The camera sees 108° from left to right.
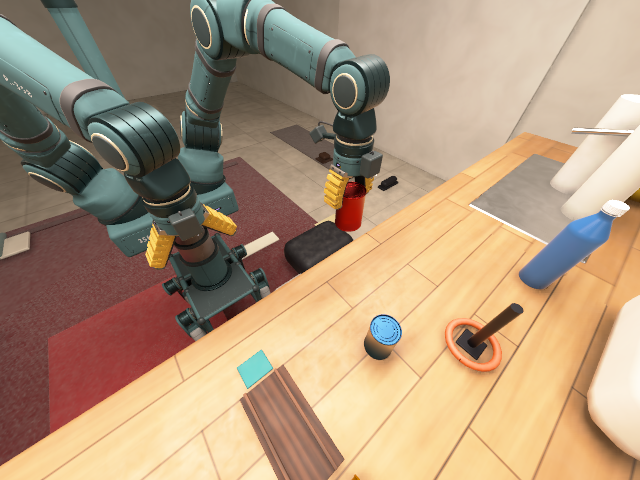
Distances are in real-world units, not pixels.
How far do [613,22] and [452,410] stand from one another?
249.1 cm

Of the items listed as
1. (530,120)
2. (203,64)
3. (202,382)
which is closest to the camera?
(202,382)

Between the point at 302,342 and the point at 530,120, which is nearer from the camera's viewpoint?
the point at 302,342

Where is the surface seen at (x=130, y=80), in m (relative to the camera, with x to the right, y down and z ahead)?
(-3.603, -3.033, 4.475)

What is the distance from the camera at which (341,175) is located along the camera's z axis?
0.419 metres

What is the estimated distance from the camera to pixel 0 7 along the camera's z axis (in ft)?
10.730

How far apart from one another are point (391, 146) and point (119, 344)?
326.1 cm

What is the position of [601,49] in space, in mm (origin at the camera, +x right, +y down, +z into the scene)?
(1827, -1236, 1528)

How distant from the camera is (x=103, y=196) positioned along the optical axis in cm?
65.1

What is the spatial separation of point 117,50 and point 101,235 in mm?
4268

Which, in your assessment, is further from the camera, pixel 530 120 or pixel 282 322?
pixel 530 120

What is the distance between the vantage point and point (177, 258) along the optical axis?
1278 mm

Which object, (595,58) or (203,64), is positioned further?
(595,58)

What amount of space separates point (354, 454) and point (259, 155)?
3200mm

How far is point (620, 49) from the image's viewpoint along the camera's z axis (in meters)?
1.474

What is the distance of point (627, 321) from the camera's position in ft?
1.580

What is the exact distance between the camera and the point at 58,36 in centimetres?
369.8

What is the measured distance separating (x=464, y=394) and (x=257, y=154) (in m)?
3.224

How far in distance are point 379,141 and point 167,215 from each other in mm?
3276

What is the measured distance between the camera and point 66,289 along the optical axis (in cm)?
168.2

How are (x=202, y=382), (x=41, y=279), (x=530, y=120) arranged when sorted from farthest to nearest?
(x=530, y=120), (x=41, y=279), (x=202, y=382)

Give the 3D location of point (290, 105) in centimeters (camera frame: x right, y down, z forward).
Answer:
(-55.4, -252.6, 442.0)

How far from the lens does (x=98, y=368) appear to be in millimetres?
1318
